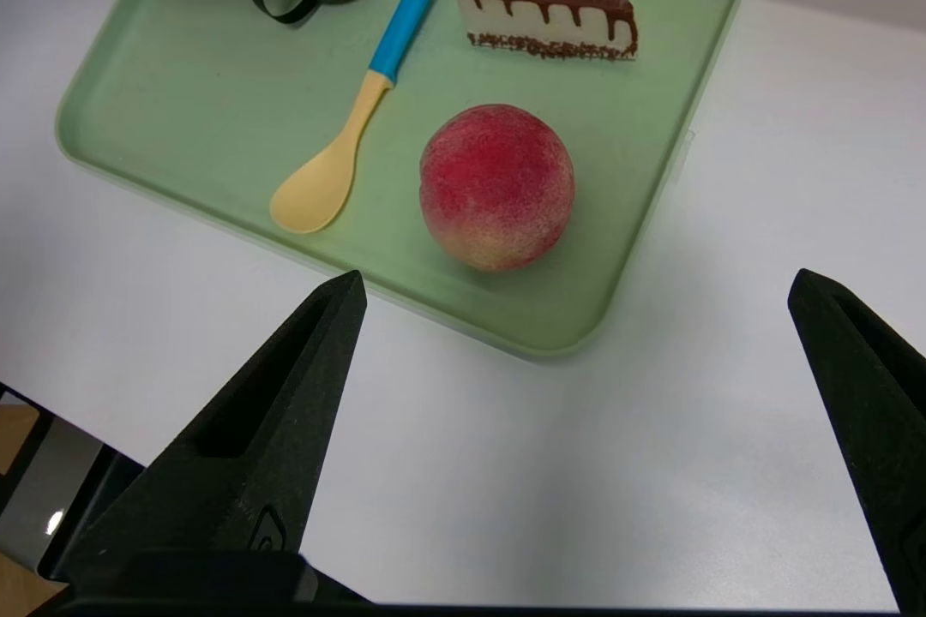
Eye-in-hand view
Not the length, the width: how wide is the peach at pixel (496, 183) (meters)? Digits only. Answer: 0.069
